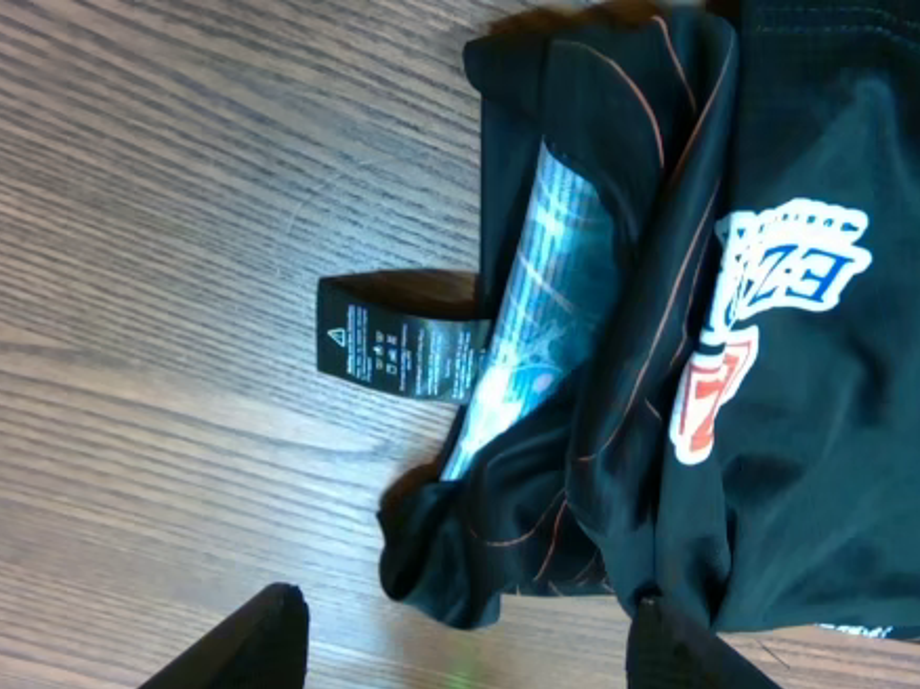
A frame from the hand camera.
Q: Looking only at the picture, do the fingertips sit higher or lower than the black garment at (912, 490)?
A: lower
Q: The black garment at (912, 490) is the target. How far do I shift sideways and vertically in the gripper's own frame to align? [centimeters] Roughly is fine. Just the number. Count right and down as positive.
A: (+12, +3)
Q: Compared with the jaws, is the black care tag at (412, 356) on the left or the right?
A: left
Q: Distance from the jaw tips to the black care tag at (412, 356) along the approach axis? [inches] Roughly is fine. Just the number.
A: 4
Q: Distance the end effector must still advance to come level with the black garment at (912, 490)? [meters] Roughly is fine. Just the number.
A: 0.08
